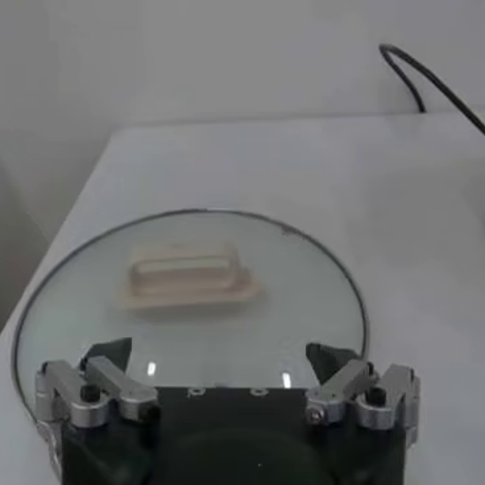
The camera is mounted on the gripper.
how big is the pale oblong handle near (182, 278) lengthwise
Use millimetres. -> 96 mm.
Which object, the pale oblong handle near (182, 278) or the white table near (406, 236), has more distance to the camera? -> The white table, I'd say.
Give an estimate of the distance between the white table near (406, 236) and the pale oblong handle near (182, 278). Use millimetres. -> Around 232 mm, point to point.
